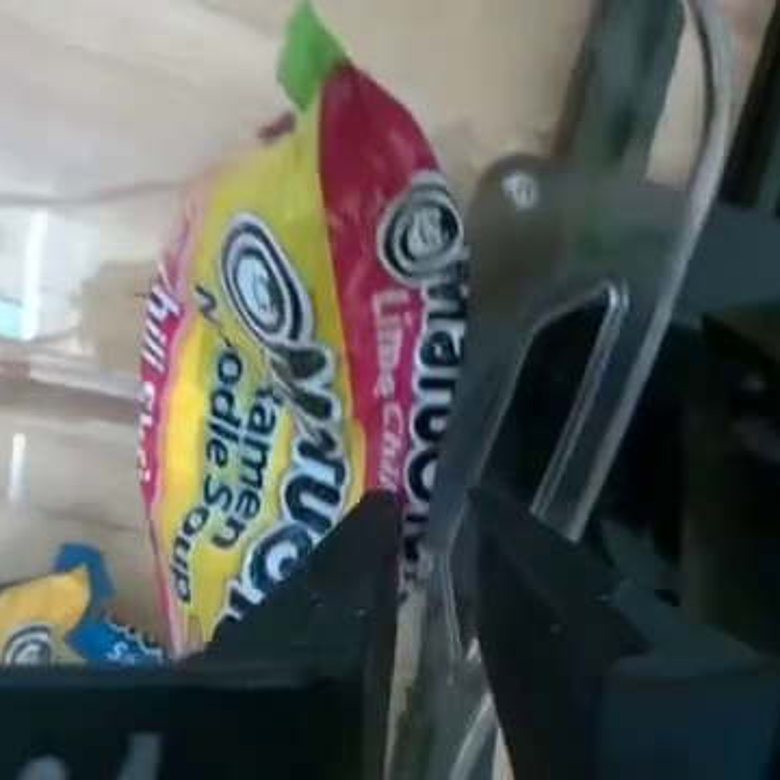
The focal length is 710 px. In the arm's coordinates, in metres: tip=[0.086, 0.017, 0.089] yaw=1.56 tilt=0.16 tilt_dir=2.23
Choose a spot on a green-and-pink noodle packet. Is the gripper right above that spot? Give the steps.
Green-and-pink noodle packet: pixel (291, 347)
Spot straight below the gripper: (362, 364)
Gap right in the picture: about -0.022 m
Gap up in the picture: about 0.022 m
Picture right, in the arm's axes = (cos(yaw), sin(yaw)) = (cos(1.56), sin(1.56)) = (0.011, 1.000)
Picture up, in the arm's axes = (-sin(yaw), cos(yaw)) = (-1.000, 0.011)
Move = gap right * picture right + gap up * picture up = -0.022 * (0.011, 1.000) + 0.022 * (-1.000, 0.011) = (-0.022, -0.022) m
Target = tip + move = (0.086, 0.017) + (-0.022, -0.022) = (0.064, -0.005) m
Distance to move = sqrt((-0.022)^2 + (-0.022)^2) = 0.031 m
Lined up (within 0.02 m)? 0.031 >= 0.02, so no
